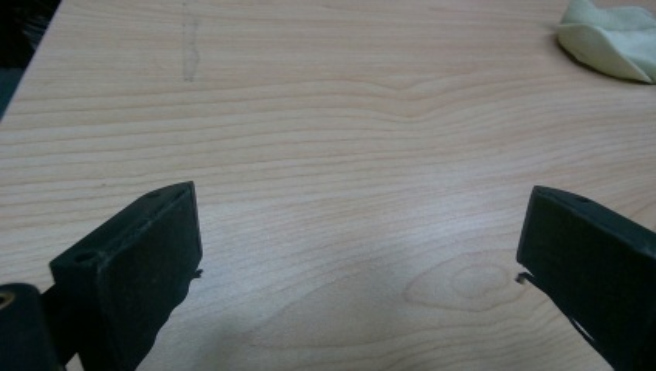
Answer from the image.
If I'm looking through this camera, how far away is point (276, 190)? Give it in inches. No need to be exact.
About 6 in.
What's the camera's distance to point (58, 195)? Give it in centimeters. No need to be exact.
About 13 cm.
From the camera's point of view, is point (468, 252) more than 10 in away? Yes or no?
No.
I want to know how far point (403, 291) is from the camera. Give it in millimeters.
About 122 mm.
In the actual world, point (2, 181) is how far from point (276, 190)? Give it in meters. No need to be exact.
About 0.11 m.
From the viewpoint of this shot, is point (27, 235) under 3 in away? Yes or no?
No.
